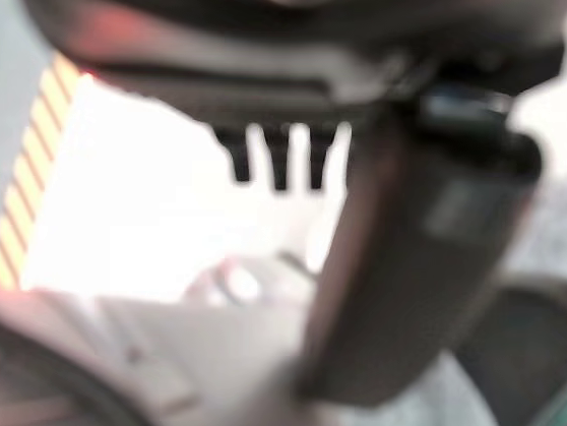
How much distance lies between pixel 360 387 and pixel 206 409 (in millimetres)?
57

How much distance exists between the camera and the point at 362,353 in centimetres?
7.9

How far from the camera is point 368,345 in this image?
0.076 m

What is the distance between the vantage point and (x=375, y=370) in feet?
0.269

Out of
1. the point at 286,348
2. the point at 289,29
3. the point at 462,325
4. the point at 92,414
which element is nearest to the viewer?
the point at 289,29

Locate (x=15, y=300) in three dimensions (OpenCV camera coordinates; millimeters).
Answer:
(-112, 37, 135)

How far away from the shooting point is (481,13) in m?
0.038

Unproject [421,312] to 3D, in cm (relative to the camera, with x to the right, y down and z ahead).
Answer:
(3.0, 2.2, 6.4)

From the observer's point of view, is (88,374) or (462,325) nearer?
(462,325)

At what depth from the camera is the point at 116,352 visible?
106 mm

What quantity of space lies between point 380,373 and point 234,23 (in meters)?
0.087

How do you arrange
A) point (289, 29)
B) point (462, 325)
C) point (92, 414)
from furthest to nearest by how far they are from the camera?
point (92, 414), point (462, 325), point (289, 29)

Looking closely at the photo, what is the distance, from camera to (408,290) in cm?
6.0

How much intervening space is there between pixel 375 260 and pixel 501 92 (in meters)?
0.037

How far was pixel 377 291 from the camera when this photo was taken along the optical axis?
6.3cm

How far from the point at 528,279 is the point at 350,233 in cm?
30.8

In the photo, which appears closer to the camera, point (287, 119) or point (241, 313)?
point (287, 119)

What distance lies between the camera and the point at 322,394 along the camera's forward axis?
0.090 m

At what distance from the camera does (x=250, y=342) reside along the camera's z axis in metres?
0.133

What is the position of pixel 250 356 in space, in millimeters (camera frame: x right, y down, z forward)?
(-14, 60, 128)

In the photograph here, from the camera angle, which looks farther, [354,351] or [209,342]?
[209,342]
